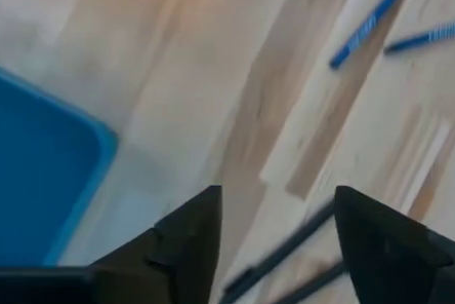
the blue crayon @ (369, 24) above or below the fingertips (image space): above
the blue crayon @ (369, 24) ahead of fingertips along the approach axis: 185mm
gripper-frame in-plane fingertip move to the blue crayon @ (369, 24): 81mm to the right; 56mm up
